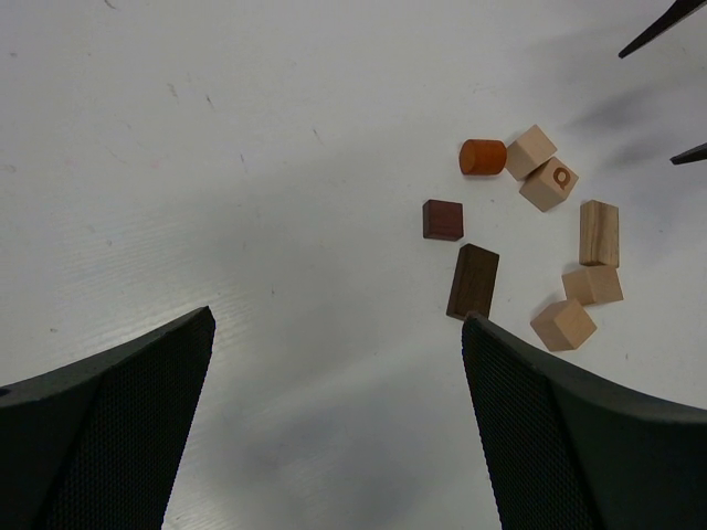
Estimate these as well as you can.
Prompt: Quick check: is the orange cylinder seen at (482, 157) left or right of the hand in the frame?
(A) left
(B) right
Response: B

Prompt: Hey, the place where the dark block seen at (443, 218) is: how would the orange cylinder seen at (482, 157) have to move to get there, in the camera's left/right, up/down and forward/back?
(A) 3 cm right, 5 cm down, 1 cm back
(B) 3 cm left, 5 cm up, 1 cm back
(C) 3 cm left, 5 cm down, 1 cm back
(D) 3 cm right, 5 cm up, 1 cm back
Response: C

